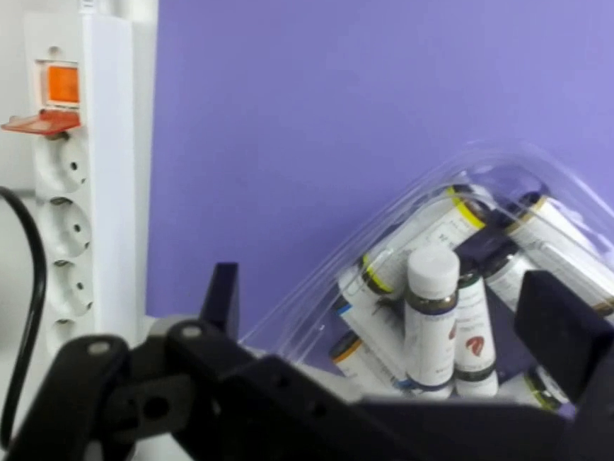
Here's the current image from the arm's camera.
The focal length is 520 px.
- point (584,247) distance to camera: 246 millimeters
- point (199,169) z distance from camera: 324 millimeters
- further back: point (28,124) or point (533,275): point (28,124)
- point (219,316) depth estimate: 125 millimeters
